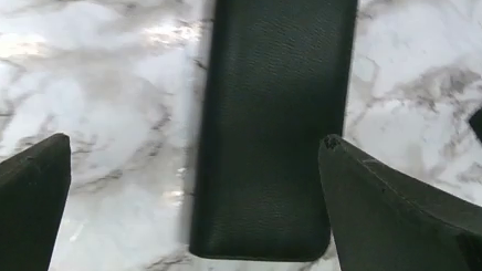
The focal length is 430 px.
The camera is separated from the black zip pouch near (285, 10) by 313mm.
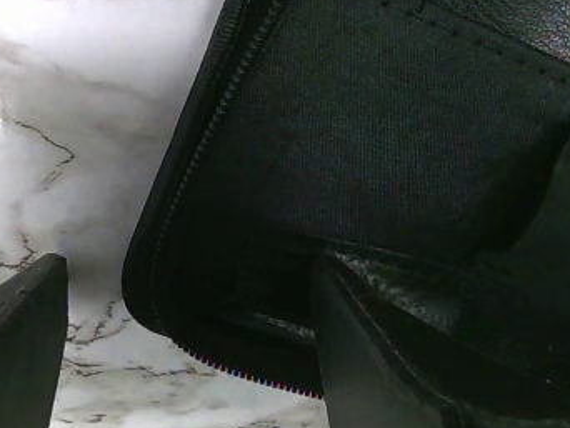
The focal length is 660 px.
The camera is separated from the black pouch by 137mm.
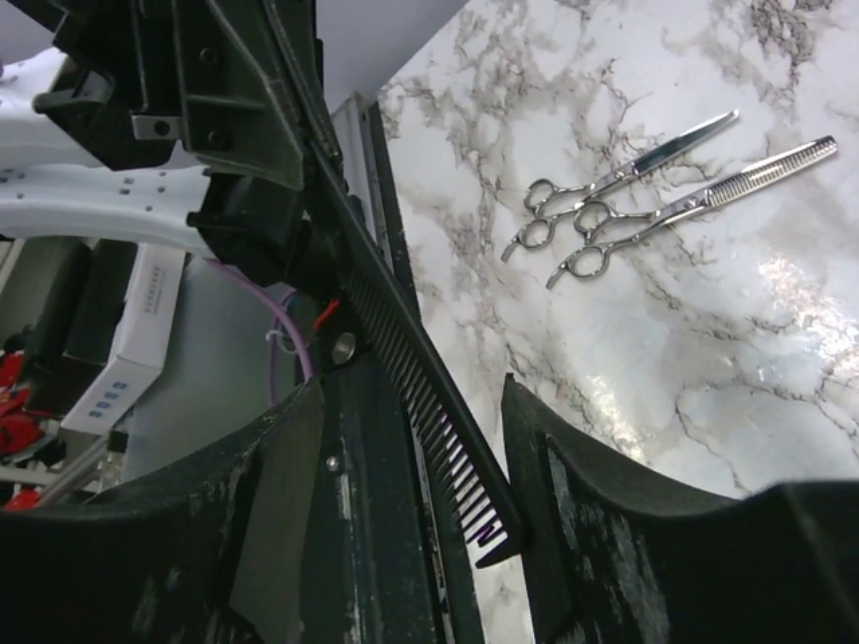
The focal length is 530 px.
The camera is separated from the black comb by 135mm.
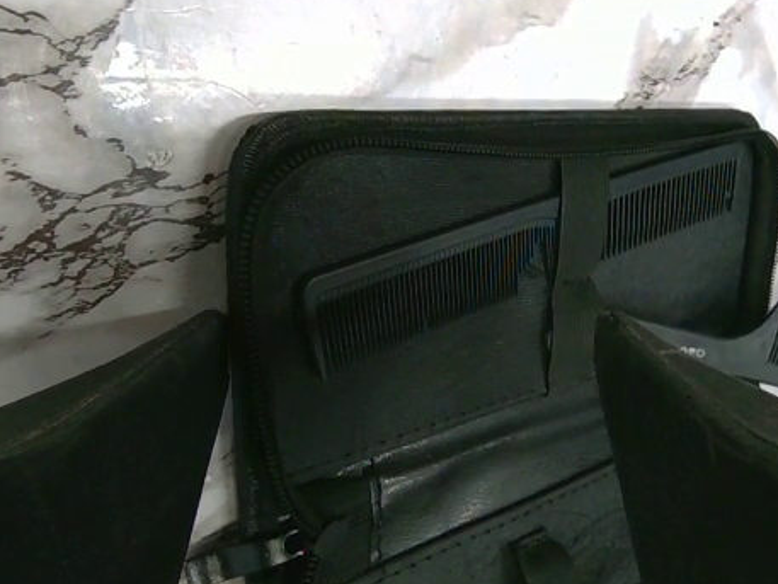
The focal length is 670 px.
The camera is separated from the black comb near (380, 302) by 163mm.
